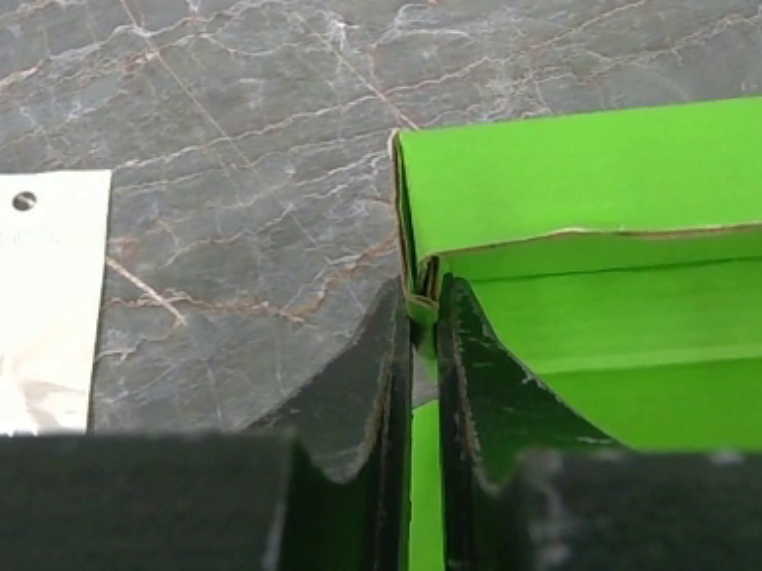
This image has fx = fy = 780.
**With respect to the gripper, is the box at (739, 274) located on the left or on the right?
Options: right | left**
right

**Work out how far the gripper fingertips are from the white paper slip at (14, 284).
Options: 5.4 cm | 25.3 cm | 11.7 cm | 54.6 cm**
11.7 cm

